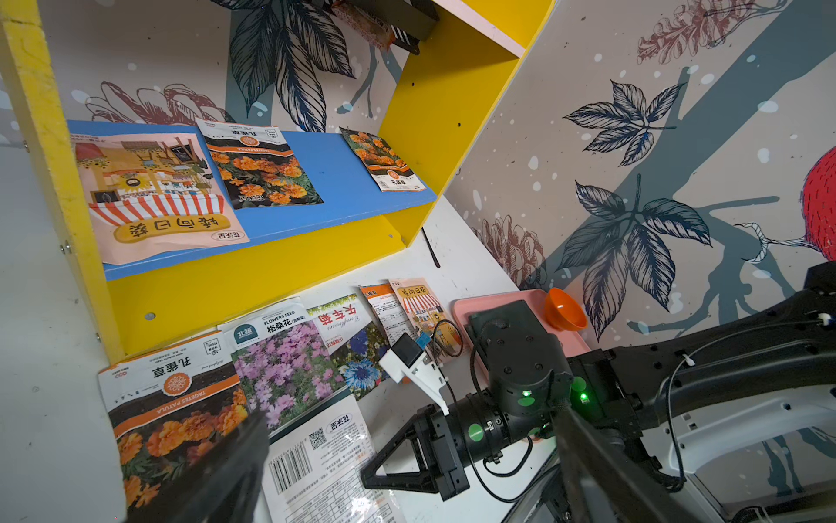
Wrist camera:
on the wrist cam picture how far up or down is the black bar code @ (291, 465) from where the fingers aim
(in cm)

down 24.9

Along the approach axis, how far is the blue board @ (355, 200) ahead of the jaws (cm)? Number only.

37.7

How much left-right adjustment before the fingers are lined up with the black bar code @ (291, 465) (cm)?

left 13.2

What's the forward offset of the black bar code @ (291, 465) from the fingertips along the tool axis (cm)? Number only.

12.8

Tell me which way, left or right, the TCP should go for the blue board @ (355, 200).

left

